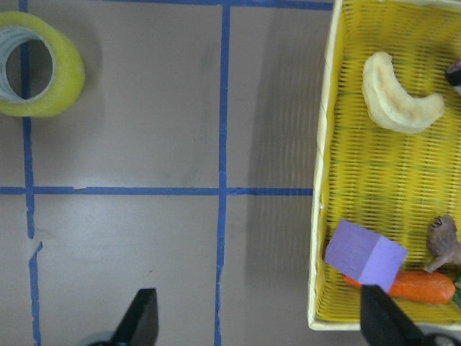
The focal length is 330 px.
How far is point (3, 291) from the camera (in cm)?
43.8
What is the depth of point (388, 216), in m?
0.449
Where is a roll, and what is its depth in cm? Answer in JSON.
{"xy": [19, 27], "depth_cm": 35.6}
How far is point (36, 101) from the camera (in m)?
0.364
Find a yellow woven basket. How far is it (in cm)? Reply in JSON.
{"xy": [386, 180], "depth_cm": 44.3}
